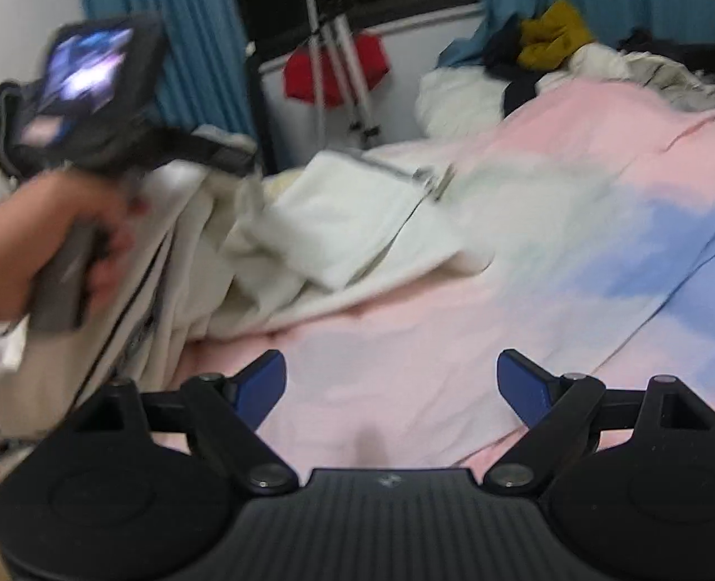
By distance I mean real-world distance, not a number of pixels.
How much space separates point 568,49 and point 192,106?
1.762m

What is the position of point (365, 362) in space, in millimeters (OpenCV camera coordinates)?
(5, 49, 286)

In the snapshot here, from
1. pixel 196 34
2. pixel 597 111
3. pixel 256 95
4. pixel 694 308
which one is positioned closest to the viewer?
pixel 694 308

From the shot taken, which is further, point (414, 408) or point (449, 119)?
point (449, 119)

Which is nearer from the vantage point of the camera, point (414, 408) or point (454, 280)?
point (414, 408)

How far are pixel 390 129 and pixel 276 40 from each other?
2.350 feet

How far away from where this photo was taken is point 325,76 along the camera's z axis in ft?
4.737

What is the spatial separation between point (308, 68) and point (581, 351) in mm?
1542

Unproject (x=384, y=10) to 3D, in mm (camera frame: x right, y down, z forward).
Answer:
(90, -1188, 1484)

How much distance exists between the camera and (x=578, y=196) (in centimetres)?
34.9

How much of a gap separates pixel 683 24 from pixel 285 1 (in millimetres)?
1794

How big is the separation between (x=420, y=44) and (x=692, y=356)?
166.4 cm

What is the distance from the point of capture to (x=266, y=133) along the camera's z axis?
1314mm

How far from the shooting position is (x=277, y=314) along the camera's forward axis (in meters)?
0.337

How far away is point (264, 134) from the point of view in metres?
1.312

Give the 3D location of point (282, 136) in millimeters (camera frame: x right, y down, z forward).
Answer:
(-360, -715, 1844)

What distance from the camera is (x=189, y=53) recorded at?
169.9 centimetres

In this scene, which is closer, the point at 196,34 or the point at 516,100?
the point at 516,100

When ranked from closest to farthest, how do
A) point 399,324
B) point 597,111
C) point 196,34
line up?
1. point 399,324
2. point 597,111
3. point 196,34

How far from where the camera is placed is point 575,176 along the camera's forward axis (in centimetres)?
37.2

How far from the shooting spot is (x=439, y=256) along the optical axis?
31.3cm

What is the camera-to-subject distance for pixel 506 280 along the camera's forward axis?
1.011 feet

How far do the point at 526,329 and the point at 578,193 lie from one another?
0.577ft
